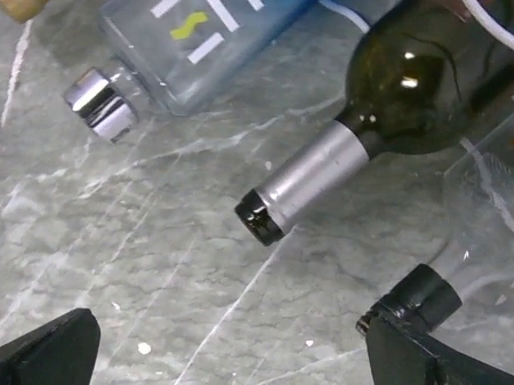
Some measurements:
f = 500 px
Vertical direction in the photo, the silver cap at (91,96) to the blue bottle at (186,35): up.
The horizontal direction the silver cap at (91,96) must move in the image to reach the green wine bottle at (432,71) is right.
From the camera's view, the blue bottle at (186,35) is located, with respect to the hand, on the left.
